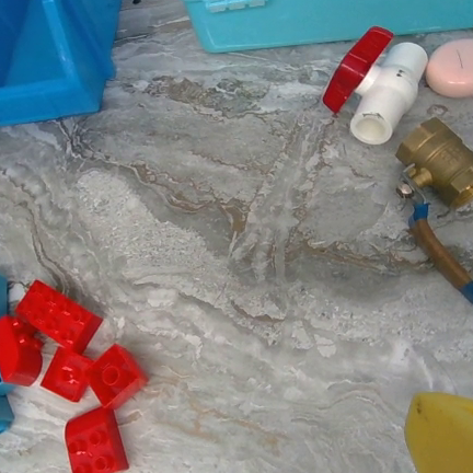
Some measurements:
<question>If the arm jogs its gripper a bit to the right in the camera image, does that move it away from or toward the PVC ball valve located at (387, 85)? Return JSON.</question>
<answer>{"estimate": "toward"}</answer>
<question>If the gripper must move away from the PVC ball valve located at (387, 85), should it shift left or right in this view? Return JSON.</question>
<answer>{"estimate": "left"}</answer>
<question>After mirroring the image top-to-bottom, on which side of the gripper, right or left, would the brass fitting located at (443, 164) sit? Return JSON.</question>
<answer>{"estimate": "right"}</answer>
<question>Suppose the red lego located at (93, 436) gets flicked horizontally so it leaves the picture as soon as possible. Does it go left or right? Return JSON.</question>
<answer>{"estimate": "left"}</answer>
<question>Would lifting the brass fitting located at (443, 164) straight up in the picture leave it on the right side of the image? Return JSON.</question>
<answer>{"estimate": "yes"}</answer>
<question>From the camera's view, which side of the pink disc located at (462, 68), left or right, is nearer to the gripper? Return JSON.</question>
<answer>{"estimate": "left"}</answer>
